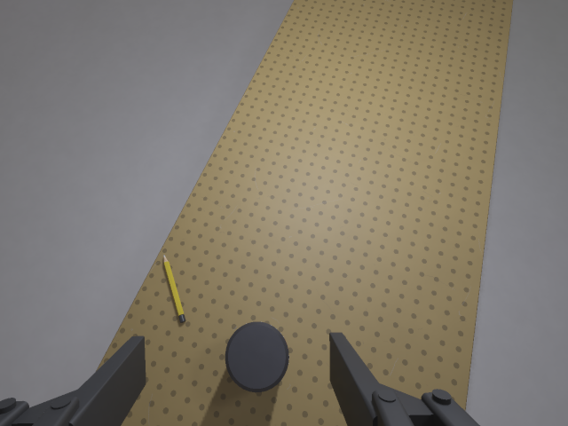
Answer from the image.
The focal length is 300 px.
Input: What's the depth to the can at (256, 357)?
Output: 13.6 inches
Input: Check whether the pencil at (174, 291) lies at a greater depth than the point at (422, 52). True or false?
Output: false
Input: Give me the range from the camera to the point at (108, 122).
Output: 66.8 inches
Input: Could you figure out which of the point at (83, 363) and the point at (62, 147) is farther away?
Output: the point at (62, 147)
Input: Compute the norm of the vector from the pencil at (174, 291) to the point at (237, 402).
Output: 7.2 inches
